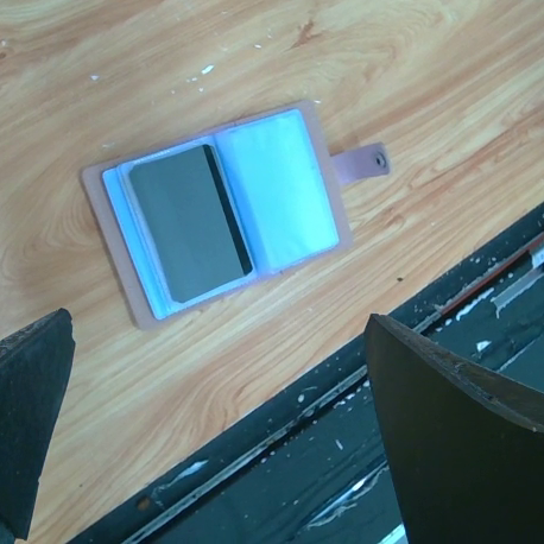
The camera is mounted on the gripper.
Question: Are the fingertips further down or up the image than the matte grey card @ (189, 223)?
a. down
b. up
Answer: a

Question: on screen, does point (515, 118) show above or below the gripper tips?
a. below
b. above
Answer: b

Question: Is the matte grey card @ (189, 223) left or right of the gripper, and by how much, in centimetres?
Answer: left by 2.0 cm

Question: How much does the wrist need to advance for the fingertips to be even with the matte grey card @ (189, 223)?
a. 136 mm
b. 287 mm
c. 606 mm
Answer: a

